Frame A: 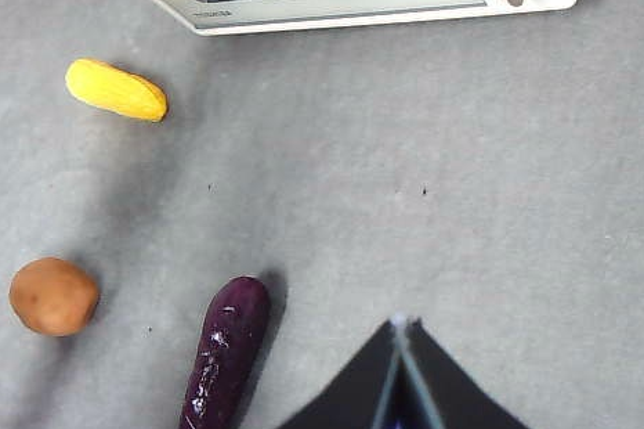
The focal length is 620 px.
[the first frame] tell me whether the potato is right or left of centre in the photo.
left
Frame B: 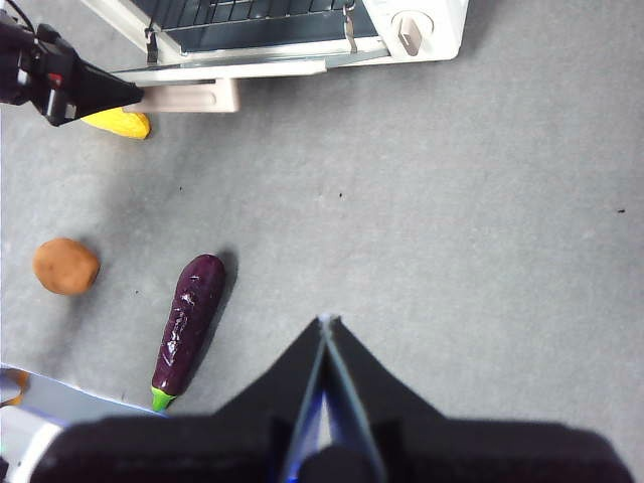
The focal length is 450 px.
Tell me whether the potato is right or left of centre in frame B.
left
